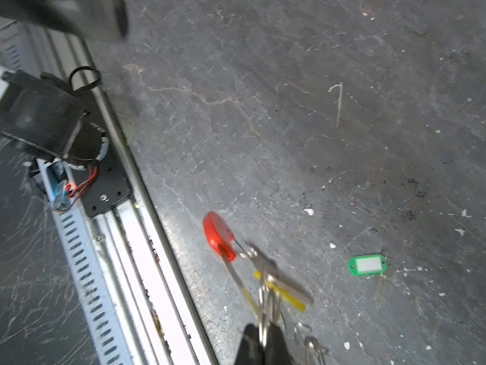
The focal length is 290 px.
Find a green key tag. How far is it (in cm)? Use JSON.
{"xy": [368, 264], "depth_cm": 38.2}
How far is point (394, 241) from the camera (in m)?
0.389
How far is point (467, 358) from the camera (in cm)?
34.9
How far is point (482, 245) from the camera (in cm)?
38.0
